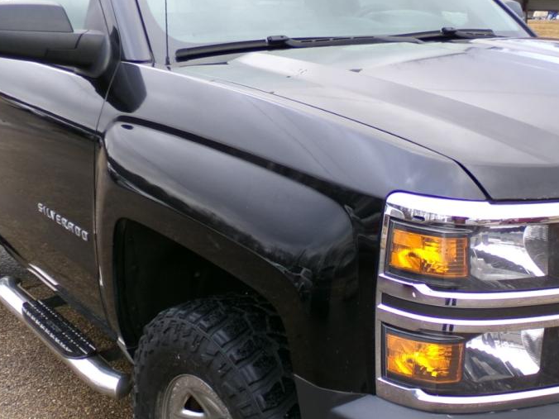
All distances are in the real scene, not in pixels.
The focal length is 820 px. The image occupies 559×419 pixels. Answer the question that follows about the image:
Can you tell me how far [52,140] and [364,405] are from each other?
5.20 feet

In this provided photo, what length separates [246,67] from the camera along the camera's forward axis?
2316 millimetres

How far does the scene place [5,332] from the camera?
4092 millimetres

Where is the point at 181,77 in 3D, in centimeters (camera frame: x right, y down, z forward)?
(-25, -34, 216)

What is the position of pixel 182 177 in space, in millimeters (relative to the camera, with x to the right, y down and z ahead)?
(-233, -78, 2030)

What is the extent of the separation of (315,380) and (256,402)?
0.74 feet

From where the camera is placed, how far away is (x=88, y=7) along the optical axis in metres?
2.75

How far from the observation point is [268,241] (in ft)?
5.71

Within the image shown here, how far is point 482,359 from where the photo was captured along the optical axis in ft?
4.92

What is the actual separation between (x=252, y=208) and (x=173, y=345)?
49 cm

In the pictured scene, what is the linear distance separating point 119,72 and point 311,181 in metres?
0.96

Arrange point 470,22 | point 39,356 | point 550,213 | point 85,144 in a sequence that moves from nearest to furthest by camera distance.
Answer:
point 550,213 → point 85,144 → point 470,22 → point 39,356

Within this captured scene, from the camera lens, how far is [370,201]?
1547 millimetres

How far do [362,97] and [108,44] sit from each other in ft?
3.00

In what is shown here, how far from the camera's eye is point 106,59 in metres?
2.45

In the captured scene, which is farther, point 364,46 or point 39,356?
point 39,356

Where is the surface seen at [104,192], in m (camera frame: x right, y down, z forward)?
(-0.49, -0.05, 2.38)

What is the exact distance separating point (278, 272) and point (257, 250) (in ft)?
0.27

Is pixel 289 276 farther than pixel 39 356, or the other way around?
pixel 39 356

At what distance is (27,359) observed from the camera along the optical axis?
12.4 ft

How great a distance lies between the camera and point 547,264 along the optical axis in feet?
4.84

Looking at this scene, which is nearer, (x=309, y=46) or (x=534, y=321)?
(x=534, y=321)

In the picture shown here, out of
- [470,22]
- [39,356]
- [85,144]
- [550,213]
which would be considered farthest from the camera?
[39,356]
